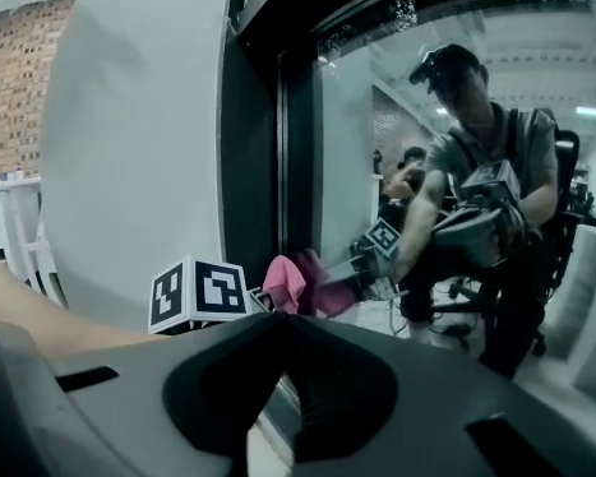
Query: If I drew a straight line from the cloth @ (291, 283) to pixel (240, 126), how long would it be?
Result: approximately 256 mm
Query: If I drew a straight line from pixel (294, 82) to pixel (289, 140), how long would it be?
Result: approximately 111 mm
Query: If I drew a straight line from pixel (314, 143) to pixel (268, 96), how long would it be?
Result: approximately 125 mm
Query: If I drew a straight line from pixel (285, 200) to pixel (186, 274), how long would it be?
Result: approximately 203 mm
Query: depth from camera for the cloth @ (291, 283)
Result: approximately 303 mm
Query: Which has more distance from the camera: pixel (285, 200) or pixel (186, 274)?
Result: pixel (285, 200)
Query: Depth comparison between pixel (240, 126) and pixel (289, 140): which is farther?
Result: pixel (289, 140)
